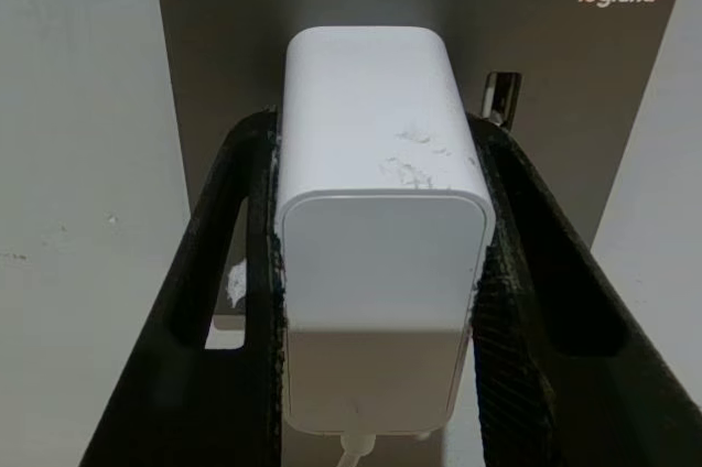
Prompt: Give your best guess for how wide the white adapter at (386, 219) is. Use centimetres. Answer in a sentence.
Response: The breadth of the white adapter at (386, 219) is about 2.9 cm.

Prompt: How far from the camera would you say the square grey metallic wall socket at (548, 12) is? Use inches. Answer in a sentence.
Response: The square grey metallic wall socket at (548, 12) is at a depth of 5.1 in.

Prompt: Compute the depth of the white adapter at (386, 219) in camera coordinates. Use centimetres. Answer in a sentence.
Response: Measured from the camera, the white adapter at (386, 219) is 9.9 cm away.

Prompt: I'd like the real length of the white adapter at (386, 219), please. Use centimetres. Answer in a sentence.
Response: A ruler laid along the white adapter at (386, 219) would read about 7.3 cm.

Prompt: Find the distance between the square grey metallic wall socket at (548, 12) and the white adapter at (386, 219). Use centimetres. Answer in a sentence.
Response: Measured in 3D, the distance from the square grey metallic wall socket at (548, 12) to the white adapter at (386, 219) is 5.8 cm.

